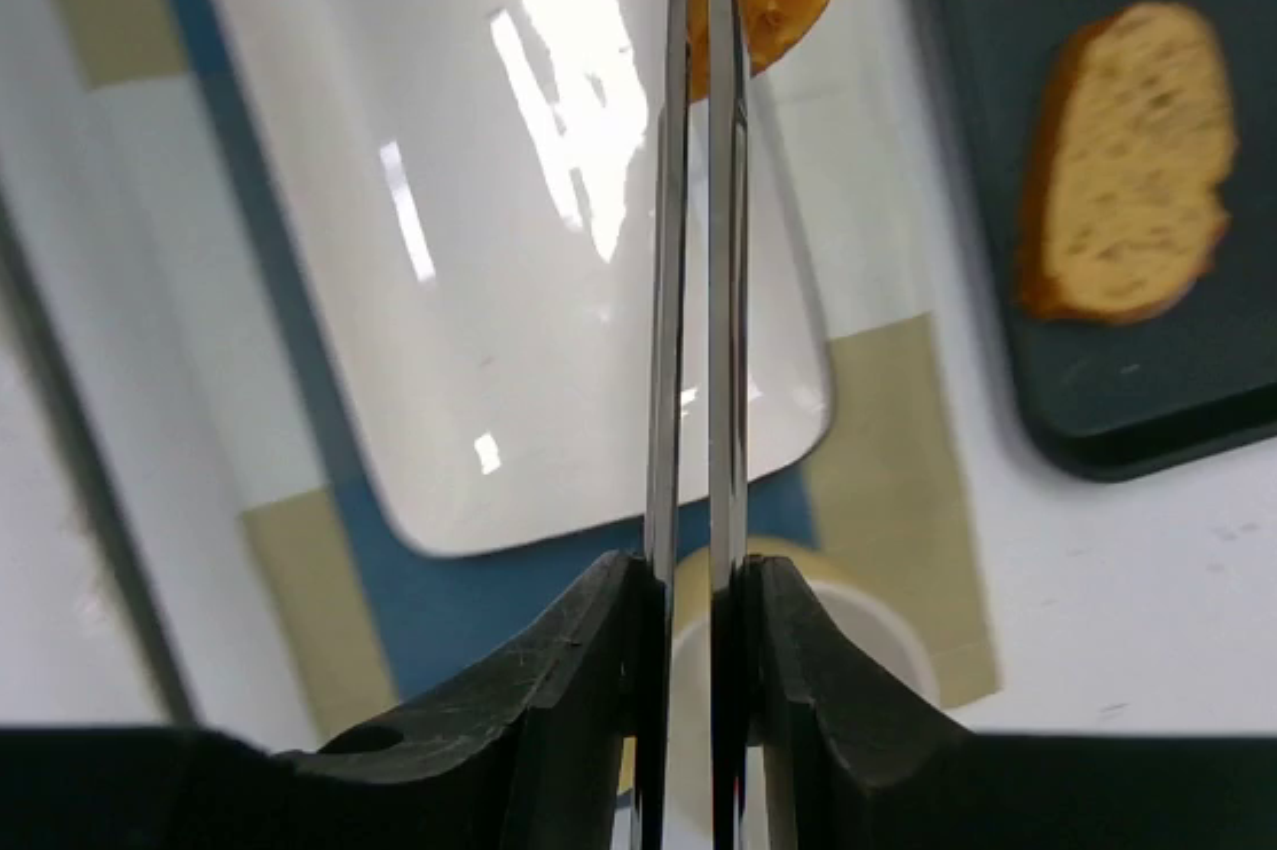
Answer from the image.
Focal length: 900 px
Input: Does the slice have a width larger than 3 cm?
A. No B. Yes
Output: B.
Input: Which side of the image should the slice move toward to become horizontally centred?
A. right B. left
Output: B.
